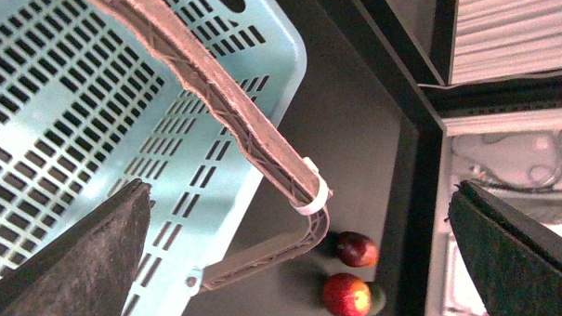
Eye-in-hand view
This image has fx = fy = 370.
the basket at (x=77, y=113) L/R of the jaws - left
the basket at (x=77, y=113) axial distance ahead of gripper - 27.1 cm
